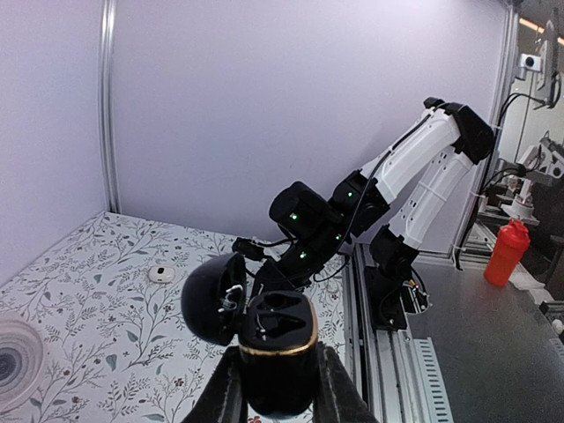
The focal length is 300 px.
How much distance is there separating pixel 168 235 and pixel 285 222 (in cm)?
42.7

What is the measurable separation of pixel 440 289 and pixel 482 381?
26.7cm

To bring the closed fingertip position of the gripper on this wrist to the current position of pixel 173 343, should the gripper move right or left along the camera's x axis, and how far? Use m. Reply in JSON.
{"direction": "left", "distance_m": 0.171}

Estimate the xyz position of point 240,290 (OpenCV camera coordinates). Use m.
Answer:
(-0.012, 0.025, 0.088)

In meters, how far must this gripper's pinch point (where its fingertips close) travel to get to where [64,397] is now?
0.421

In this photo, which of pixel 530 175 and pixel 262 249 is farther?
pixel 530 175

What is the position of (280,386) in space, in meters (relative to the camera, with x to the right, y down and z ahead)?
(0.000, 0.049, 0.072)

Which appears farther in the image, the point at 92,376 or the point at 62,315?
the point at 62,315

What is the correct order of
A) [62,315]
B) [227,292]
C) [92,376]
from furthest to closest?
[62,315] → [92,376] → [227,292]

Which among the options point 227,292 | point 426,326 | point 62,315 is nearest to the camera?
point 227,292

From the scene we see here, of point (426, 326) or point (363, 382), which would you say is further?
point (426, 326)

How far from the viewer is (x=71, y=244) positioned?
62.9cm

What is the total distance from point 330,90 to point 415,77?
0.668 ft

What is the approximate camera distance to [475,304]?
565 millimetres

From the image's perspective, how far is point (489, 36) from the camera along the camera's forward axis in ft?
1.691

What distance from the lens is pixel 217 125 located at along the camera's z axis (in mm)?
711

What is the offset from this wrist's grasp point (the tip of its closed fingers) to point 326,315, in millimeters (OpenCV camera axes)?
(88, 150, 437)

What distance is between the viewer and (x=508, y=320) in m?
0.510

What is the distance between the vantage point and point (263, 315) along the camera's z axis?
0.273 ft

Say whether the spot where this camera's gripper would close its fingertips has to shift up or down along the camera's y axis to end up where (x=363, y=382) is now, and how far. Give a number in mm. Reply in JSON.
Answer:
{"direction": "down", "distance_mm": 220}

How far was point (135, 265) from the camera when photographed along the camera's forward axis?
60.1 centimetres

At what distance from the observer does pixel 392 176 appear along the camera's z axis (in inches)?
17.04

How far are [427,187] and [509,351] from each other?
382mm

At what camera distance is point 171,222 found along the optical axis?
0.843 meters

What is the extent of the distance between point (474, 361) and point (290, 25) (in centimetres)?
78.5

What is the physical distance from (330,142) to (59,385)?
716mm

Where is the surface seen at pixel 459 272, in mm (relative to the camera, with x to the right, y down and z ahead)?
(474, 171, 680)
